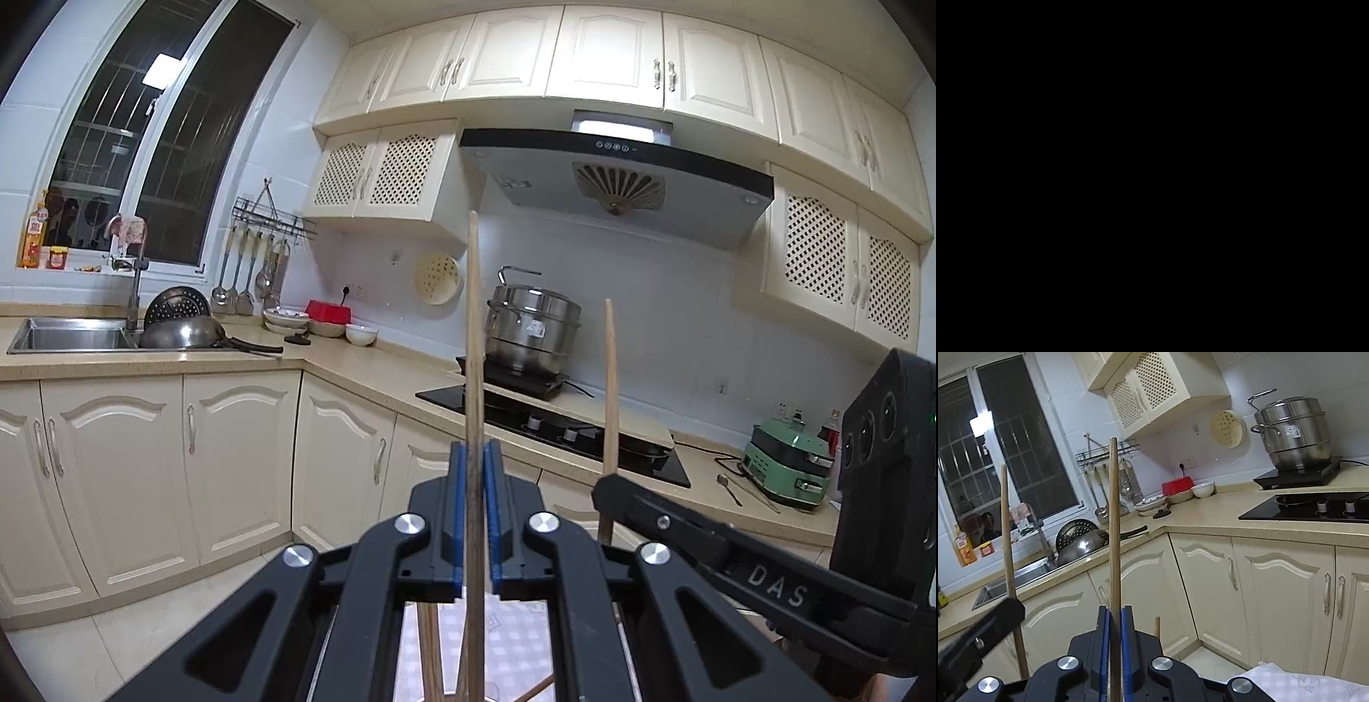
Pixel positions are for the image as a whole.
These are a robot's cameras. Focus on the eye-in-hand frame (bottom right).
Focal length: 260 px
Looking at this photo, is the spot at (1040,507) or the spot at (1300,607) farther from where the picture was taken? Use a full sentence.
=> Out of the spot at (1040,507) and the spot at (1300,607), the one further from the camera is the spot at (1040,507).
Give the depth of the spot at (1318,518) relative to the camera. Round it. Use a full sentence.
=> Measured from the camera, the spot at (1318,518) is 0.6m away.
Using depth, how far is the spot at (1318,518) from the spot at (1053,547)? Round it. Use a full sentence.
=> The actual distance between the spot at (1318,518) and the spot at (1053,547) is close to 1.4m.
